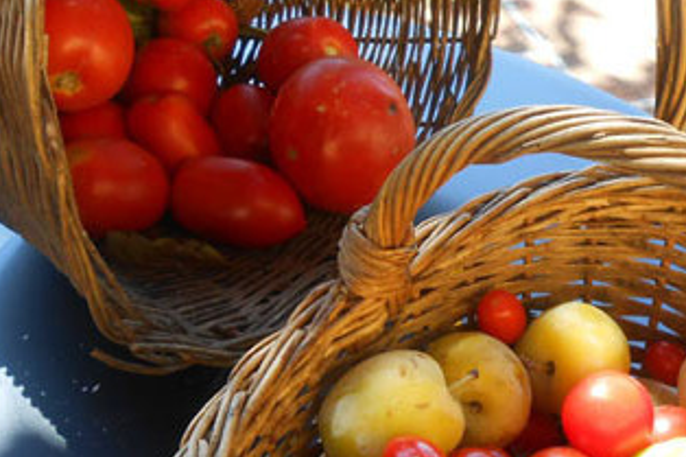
From this photo, how wide is the red tomato seen at (339,132)? Measure in cm.

7.1 centimeters

Checking: how far is the red tomato seen at (339,132) from my camera right now? Measure in cm.

89.1 centimeters

